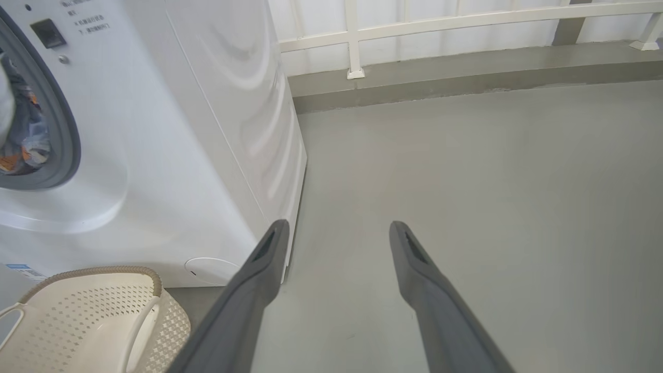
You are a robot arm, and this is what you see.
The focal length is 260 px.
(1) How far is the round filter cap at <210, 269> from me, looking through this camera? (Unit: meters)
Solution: around 0.422 m
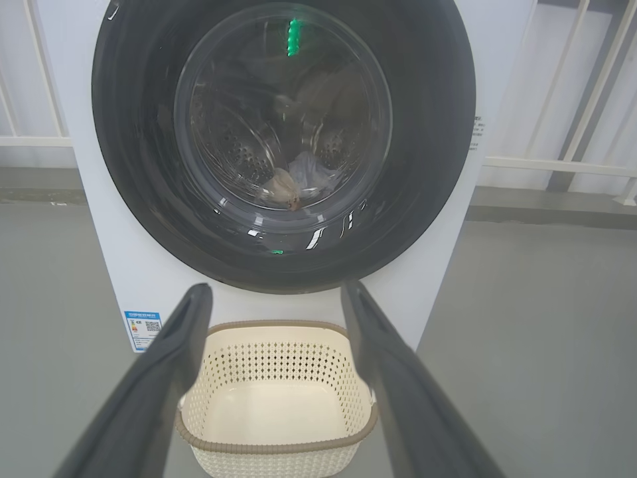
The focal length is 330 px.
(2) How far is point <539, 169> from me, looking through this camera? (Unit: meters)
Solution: around 1.431 m
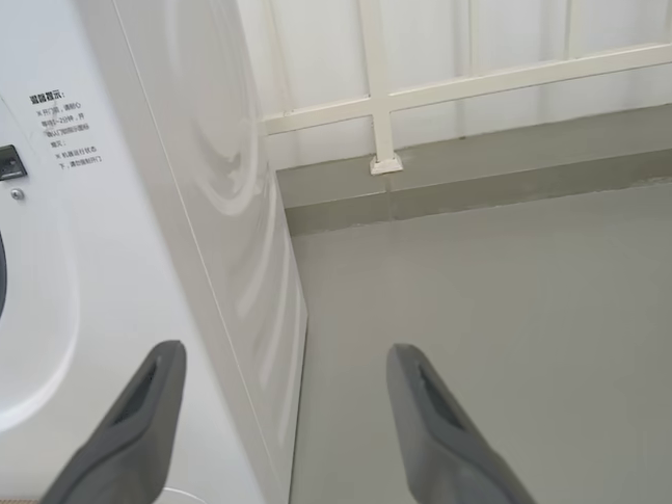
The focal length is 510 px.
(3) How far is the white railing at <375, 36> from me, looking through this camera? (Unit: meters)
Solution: around 0.998 m
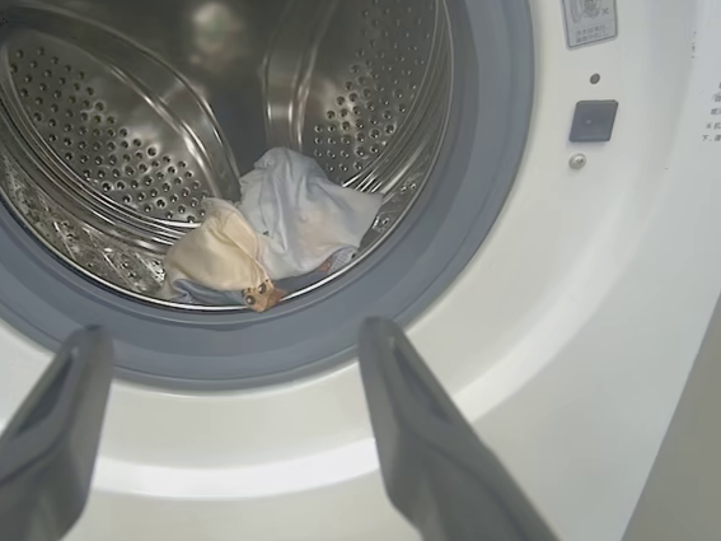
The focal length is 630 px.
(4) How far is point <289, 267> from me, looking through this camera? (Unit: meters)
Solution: around 0.431 m
